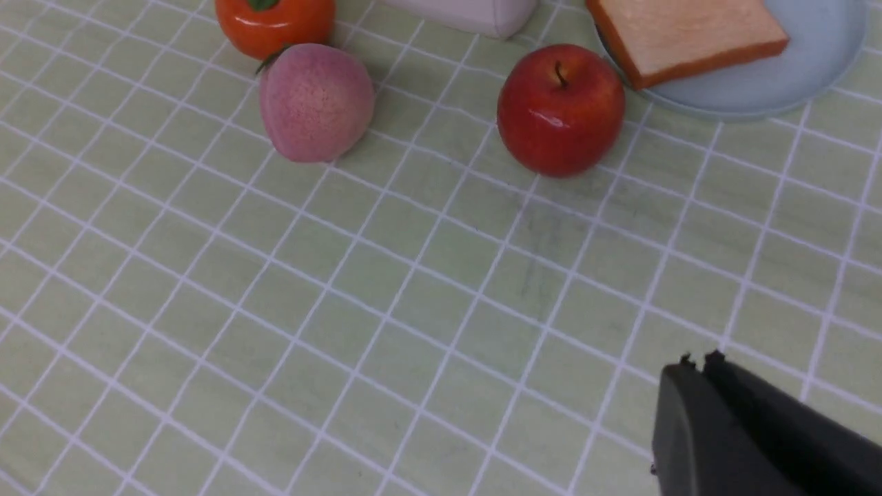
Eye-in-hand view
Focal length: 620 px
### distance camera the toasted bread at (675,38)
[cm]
41.2 cm

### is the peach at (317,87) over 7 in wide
no

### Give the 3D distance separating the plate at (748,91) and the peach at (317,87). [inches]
11.5 in

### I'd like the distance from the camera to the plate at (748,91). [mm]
433 mm

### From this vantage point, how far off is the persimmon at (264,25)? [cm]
45.9 cm

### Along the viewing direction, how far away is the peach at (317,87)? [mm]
406 mm

